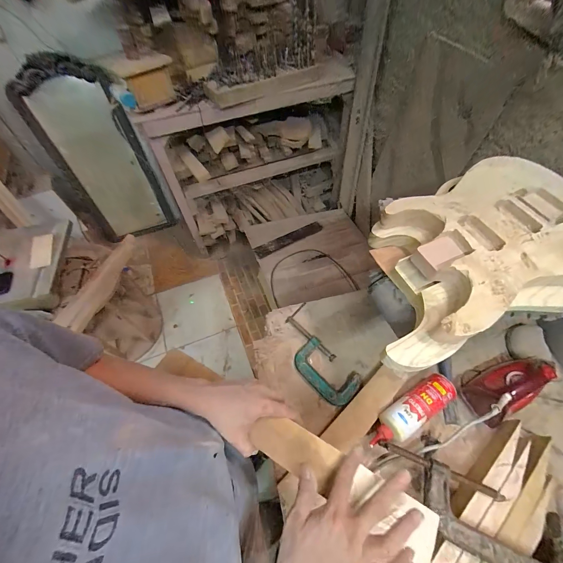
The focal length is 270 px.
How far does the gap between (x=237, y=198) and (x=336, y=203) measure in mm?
607

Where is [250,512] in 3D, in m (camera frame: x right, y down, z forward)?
(-0.050, 0.376, 0.437)

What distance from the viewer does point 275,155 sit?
4.626 feet

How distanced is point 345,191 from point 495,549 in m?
1.475

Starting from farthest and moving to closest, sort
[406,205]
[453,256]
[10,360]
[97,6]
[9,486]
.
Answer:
[97,6]
[406,205]
[453,256]
[10,360]
[9,486]

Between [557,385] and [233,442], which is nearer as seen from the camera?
[233,442]

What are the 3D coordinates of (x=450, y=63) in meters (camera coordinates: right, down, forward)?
(0.588, -0.757, 0.931)

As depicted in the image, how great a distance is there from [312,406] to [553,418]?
1.838 feet

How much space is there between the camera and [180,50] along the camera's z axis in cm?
86.0

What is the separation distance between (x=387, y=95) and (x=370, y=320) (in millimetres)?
1022

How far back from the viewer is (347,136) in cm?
138.0

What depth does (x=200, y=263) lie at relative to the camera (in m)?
1.686

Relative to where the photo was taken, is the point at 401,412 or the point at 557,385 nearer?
the point at 401,412

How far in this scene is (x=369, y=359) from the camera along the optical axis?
0.704 metres

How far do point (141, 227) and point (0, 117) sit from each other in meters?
0.745

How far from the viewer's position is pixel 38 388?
209mm

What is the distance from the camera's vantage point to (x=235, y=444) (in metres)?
0.392

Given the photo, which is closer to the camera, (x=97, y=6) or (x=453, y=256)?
(x=453, y=256)

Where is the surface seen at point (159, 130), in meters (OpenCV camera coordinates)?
(-0.461, -0.569, 1.012)

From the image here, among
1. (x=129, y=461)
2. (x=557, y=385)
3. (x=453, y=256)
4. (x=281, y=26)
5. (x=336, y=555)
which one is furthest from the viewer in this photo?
(x=281, y=26)

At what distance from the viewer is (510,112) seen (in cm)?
77.9

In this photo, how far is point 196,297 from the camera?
153.2 cm

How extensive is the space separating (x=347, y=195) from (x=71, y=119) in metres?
1.393
